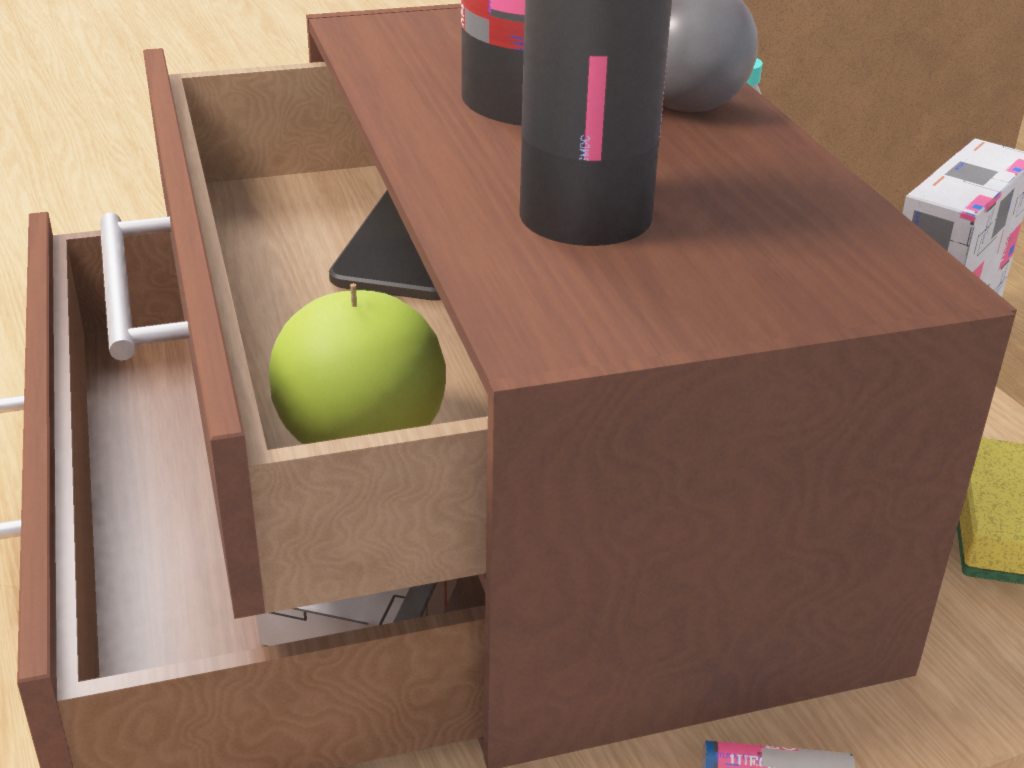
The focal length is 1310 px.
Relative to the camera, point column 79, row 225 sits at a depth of 101.3 centimetres.
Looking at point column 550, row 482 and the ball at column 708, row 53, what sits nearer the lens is point column 550, row 482.
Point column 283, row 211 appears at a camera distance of 79.8 centimetres.
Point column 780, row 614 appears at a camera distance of 58.4 centimetres.
